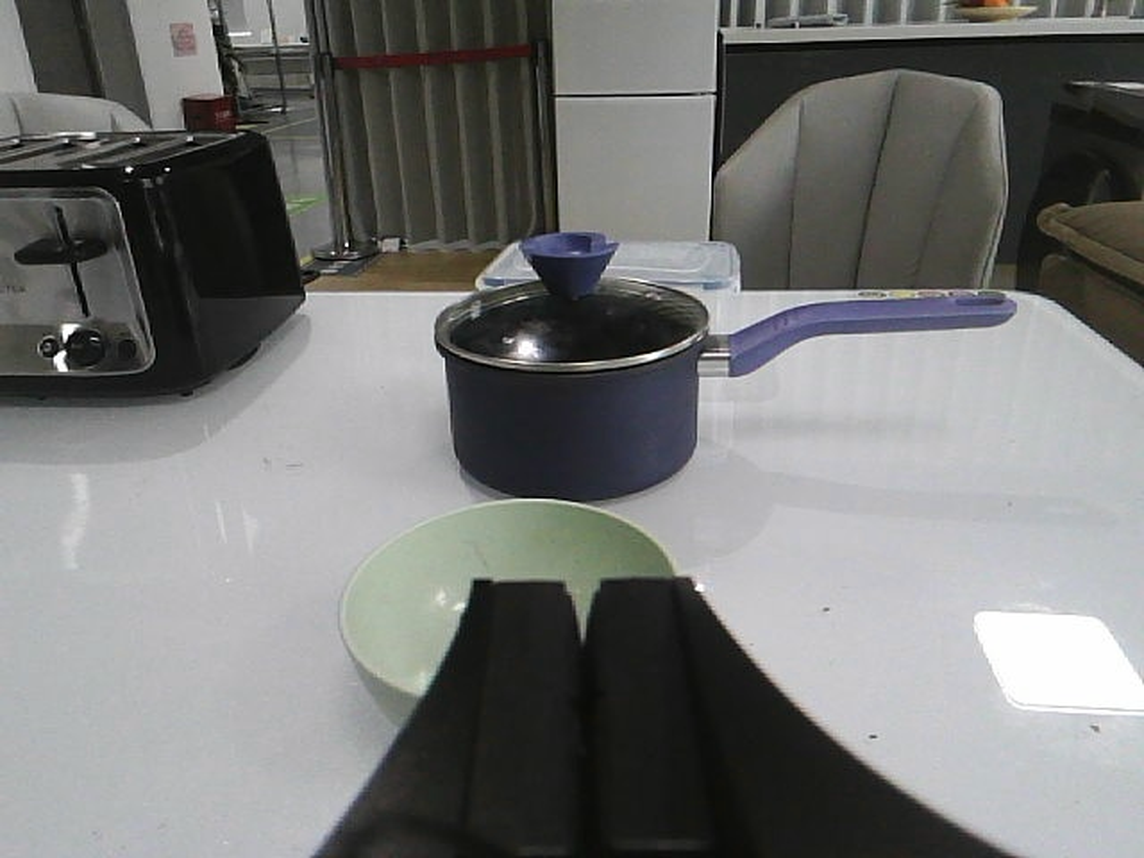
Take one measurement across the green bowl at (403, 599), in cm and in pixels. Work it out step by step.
Real span ≈ 12.8 cm
Edges: (351, 653), (616, 515)
Span in pixels = sqrt((616 - 351)^2 + (653 - 515)^2) = 299 px
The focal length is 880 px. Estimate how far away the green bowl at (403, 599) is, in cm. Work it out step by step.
Distance = focal length * real span / span in pixels = 880 * 12.8 / 299 = 37.7 cm
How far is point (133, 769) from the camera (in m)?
0.349
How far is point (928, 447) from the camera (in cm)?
57.4
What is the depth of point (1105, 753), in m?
0.340
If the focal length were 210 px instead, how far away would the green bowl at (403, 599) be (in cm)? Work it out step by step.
Distance = focal length * real span / span in pixels = 210 * 12.8 / 299 = 9.0 cm
